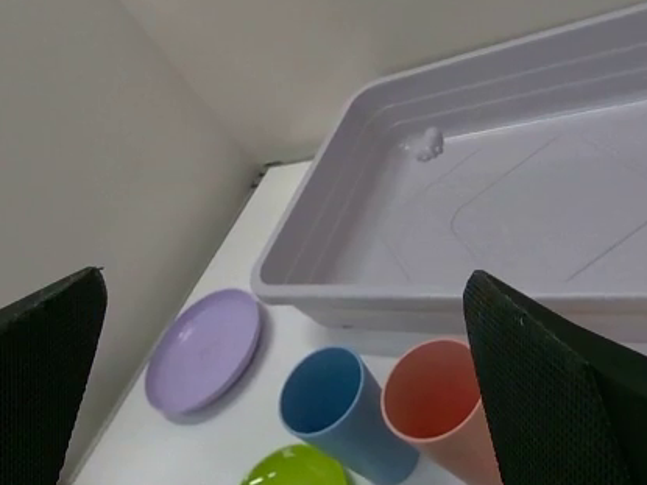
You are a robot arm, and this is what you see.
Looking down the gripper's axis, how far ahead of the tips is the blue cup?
14.3 centimetres
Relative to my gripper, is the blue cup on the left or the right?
right
